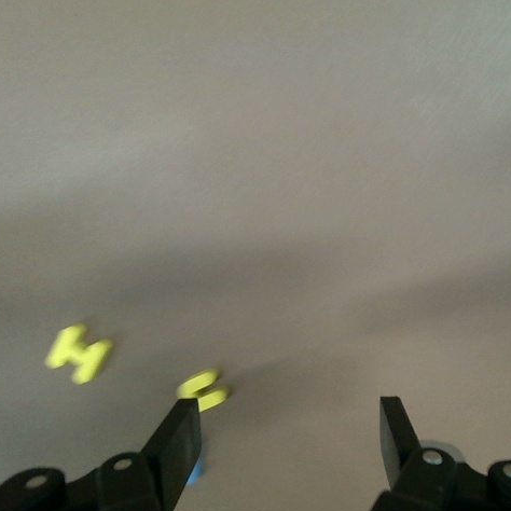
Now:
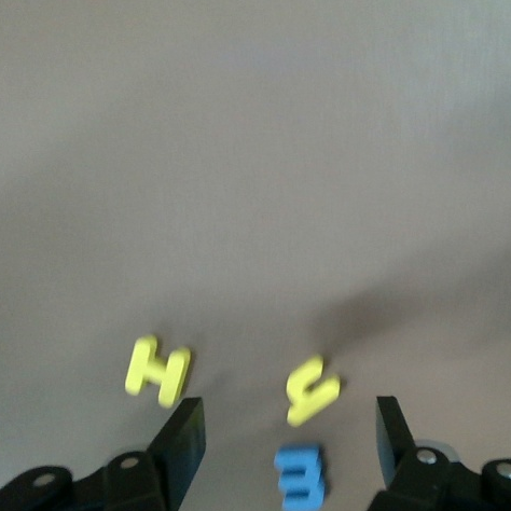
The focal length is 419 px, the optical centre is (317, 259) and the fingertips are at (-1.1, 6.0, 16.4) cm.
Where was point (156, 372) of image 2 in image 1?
[78, 354]
